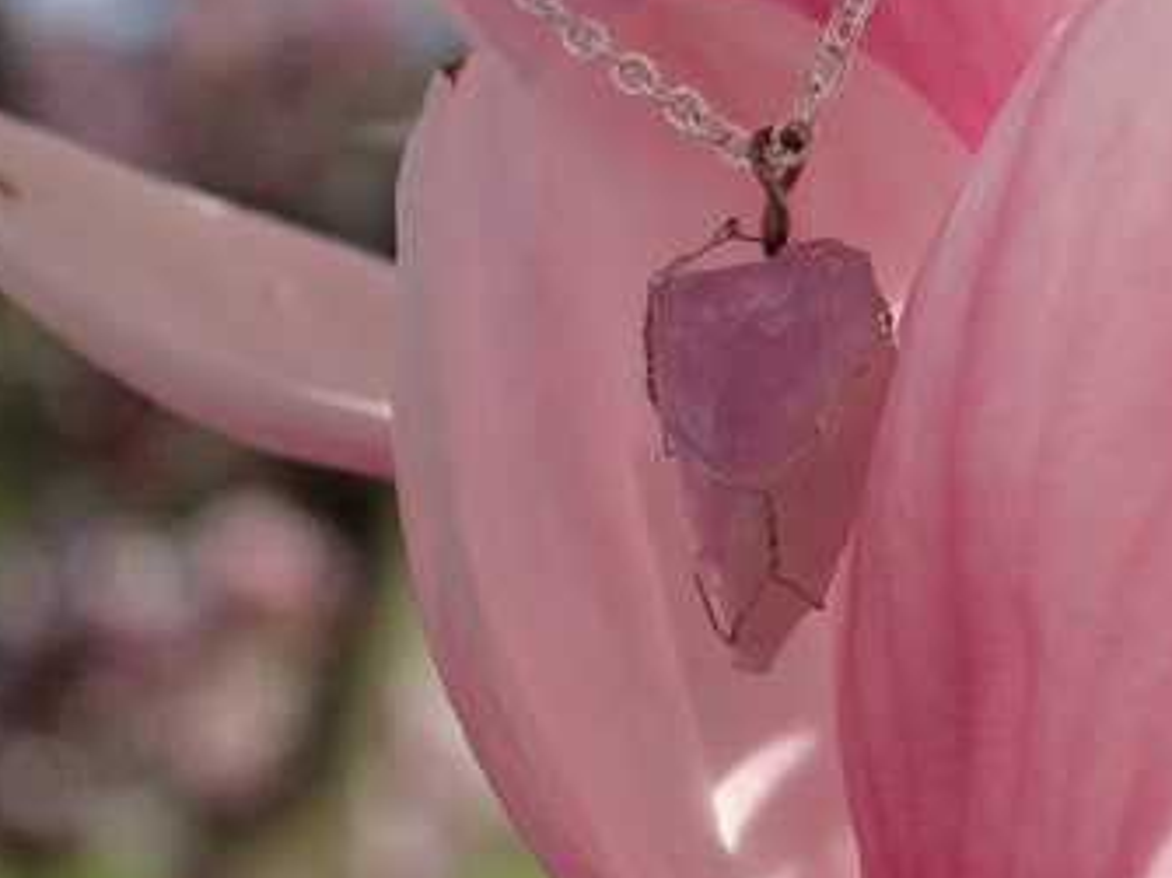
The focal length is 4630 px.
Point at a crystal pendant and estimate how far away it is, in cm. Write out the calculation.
Location: (767, 421)
Edges: (760, 669), (778, 253)
Size in pixels = √((778 − 760)² + (669 − 253)²) = 416 px
Real size ≈ 2.6 cm
Depth = focal length × real size / size in pixels = 4630 × 2.6 / 416 = 28.9 cm
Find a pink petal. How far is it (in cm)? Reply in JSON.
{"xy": [1075, 536], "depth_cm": 26.7}
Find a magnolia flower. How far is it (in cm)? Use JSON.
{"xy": [1040, 533], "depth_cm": 26.7}
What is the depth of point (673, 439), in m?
0.29
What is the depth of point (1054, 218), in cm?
26.4
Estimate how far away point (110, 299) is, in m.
0.32
